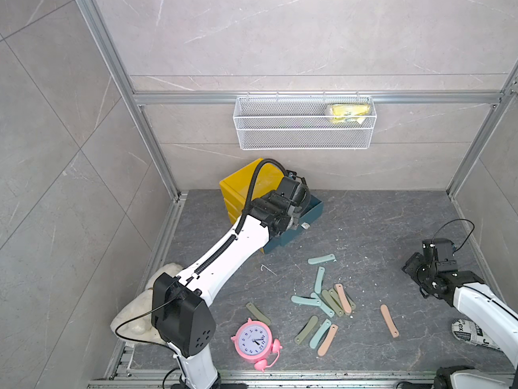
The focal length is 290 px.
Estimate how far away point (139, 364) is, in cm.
81.1
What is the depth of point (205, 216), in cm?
115.8
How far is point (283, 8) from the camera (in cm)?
75.9
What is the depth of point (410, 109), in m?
0.990
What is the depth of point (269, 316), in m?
0.894
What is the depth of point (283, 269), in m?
0.999
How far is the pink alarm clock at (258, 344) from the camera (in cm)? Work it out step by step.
Real size ~ 14.3 cm
Edge pixels: (239, 325), (276, 362)
Size in pixels = sqrt((276 - 239)**2 + (362 - 325)**2) = 52 px
Depth = focal length * real size / size in pixels = 290 * 14.3 / 52 = 79.8 cm
